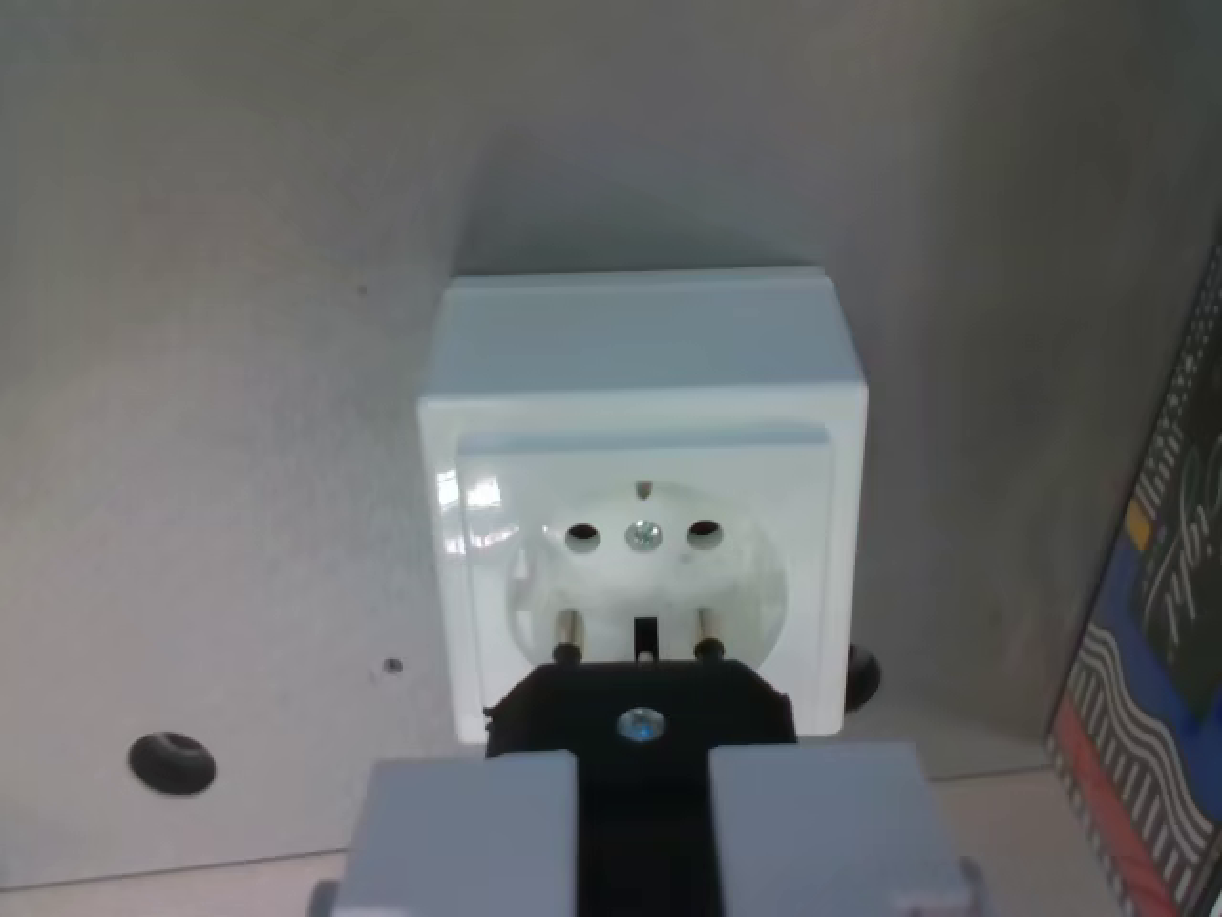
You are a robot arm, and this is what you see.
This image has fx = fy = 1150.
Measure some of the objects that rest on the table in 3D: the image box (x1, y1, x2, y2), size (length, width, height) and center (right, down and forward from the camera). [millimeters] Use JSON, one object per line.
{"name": "white wall socket", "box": [418, 267, 867, 743], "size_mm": [60, 58, 51], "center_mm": [5, 5, 185]}

